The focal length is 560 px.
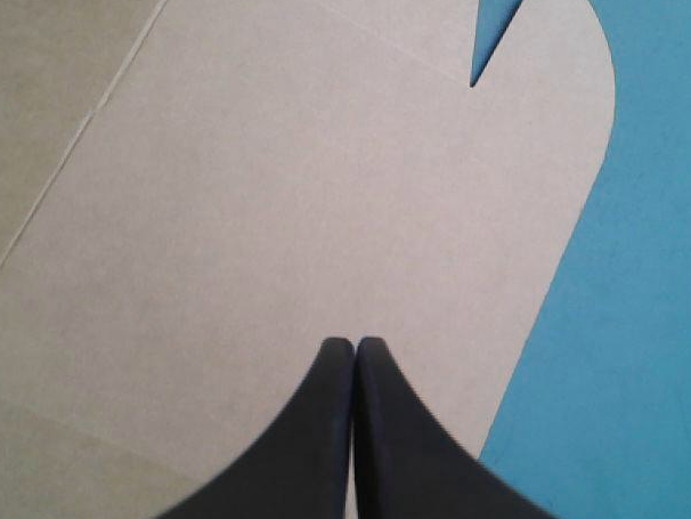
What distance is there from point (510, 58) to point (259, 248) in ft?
0.648

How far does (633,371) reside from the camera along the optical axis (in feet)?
1.170

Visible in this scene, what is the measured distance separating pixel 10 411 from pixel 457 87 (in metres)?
0.306

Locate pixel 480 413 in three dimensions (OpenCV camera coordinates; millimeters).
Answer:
(79, 90, 338)

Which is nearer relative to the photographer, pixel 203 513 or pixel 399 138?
pixel 203 513

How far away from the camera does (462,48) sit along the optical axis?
34.7 cm

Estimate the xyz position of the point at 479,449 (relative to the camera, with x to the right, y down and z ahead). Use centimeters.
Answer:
(7.8, 11.1, 33.7)

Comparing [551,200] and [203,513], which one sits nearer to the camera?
[203,513]

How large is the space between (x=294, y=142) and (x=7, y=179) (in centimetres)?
15.3

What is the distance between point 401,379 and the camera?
100mm

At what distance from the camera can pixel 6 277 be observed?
0.969ft

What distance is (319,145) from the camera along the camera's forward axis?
0.328 meters

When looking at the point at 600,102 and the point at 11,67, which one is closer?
the point at 11,67

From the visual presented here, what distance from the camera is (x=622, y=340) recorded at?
1.169 ft

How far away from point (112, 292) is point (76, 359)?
3.8 centimetres

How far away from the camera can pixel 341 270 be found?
1.074 ft

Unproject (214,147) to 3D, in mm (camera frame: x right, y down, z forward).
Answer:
(-74, -63, 317)

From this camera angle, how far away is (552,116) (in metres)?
0.355

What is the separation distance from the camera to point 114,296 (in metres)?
0.304

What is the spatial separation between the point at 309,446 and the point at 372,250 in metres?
0.255

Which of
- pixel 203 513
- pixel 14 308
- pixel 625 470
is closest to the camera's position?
pixel 203 513

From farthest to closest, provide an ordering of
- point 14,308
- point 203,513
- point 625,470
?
point 625,470, point 14,308, point 203,513

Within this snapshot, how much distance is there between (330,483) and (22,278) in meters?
0.281
